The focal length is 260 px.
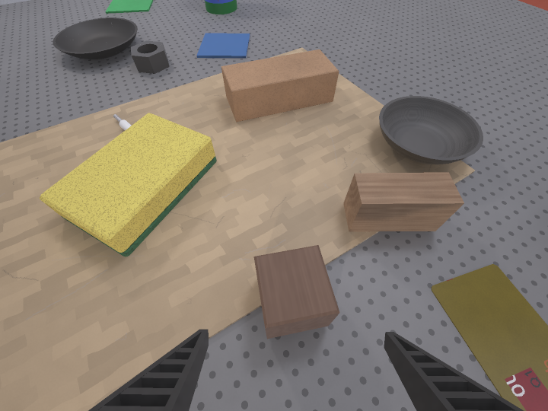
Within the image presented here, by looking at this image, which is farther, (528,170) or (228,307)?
(528,170)

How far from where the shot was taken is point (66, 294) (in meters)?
0.172

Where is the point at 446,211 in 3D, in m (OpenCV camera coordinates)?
(0.114, 0.004, 0.174)

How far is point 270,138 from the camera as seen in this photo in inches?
10.06

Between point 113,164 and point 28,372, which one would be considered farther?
point 113,164

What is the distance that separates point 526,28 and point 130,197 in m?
0.583

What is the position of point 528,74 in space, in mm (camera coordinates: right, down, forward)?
(313, -161, 322)

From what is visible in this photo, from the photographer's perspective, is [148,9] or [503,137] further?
[148,9]

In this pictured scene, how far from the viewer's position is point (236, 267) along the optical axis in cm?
18.2

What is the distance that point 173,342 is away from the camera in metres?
0.156

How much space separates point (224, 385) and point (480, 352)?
0.149 metres

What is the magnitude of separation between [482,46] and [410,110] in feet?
0.739

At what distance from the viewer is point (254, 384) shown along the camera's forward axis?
0.478ft

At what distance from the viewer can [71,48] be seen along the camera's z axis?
35.2cm

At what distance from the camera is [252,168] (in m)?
0.234

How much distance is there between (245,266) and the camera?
0.182 metres

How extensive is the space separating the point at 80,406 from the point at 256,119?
0.250 metres
